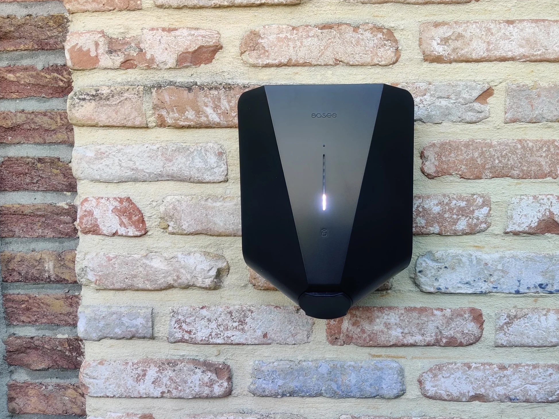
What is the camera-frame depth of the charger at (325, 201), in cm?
63.2
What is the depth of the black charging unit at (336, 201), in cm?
63.2
